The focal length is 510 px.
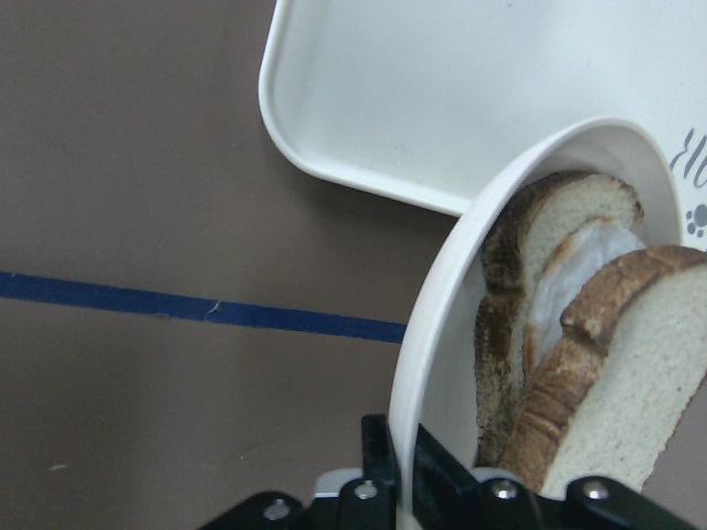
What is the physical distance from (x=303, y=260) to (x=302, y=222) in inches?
0.66

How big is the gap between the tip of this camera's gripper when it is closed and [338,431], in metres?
0.096

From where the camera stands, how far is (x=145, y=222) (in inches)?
8.00

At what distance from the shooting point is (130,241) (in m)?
0.203

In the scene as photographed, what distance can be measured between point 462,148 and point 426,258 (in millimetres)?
55

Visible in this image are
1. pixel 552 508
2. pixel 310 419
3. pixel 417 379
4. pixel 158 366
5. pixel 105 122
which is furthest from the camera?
pixel 310 419

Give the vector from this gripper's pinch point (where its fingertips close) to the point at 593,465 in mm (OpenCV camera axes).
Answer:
(64, 6, 4)

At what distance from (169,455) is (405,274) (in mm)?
134

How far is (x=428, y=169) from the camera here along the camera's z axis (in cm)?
23.8

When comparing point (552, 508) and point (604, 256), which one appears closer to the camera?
point (552, 508)

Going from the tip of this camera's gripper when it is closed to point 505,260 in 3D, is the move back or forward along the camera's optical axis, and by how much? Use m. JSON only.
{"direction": "forward", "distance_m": 0.019}

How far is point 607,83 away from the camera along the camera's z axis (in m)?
0.264

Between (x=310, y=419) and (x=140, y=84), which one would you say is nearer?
(x=140, y=84)

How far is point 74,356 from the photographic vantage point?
20.3cm

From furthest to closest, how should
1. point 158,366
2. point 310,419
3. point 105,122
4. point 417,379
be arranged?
1. point 310,419
2. point 158,366
3. point 105,122
4. point 417,379

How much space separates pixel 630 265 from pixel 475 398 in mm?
72

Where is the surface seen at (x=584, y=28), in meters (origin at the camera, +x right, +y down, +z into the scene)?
(0.113, -0.118, 0.253)

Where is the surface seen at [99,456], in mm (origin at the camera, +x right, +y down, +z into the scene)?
(-107, 79, 214)

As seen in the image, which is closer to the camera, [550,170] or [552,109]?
[550,170]

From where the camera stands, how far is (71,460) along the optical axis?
21.1cm

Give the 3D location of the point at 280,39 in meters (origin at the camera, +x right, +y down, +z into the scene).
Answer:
(-0.030, -0.090, 0.201)

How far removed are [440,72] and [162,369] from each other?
17.8 cm

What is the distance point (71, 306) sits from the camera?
0.200 metres

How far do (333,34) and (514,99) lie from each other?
94mm

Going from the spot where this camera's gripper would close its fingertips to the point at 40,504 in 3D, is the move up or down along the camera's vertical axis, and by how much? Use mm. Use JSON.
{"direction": "down", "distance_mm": 40}

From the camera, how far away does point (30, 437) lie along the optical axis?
20.4cm

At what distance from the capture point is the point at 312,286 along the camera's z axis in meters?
0.232
